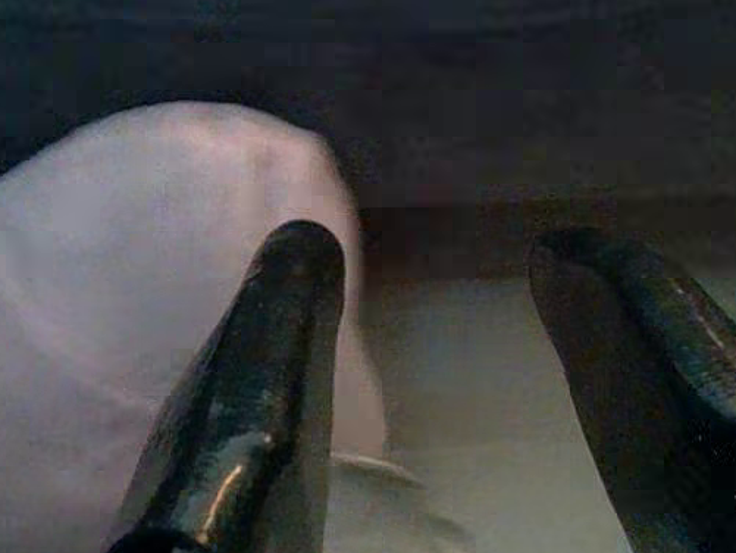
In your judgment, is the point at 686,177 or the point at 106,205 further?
the point at 686,177

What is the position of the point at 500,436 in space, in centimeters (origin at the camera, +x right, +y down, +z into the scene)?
(11.2, 13.4, 50.6)

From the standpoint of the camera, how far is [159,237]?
0.715 ft

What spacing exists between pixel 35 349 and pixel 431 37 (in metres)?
0.189

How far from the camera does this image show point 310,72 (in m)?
0.225

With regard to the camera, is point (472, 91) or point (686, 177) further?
point (686, 177)

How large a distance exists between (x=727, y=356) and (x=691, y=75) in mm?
216

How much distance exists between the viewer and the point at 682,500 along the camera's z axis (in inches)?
2.52

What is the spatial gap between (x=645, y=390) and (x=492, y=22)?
182 millimetres

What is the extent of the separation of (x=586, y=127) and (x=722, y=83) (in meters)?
0.055

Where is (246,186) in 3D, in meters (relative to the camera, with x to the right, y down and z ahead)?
(-0.045, -0.034, 0.219)

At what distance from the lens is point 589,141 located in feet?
0.849

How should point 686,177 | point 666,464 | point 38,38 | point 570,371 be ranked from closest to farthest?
point 666,464, point 570,371, point 38,38, point 686,177

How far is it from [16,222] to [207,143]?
8.1 centimetres

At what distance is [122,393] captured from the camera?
239 mm

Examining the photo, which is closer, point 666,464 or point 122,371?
point 666,464

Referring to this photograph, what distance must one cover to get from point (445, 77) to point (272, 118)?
0.230 ft

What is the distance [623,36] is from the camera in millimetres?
219

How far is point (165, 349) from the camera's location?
0.769 ft

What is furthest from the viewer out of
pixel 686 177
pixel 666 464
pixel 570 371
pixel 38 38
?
pixel 686 177

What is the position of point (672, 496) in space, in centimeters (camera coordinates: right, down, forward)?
(3.3, 2.4, 6.5)

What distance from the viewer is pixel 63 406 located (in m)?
0.238

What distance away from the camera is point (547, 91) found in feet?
0.778
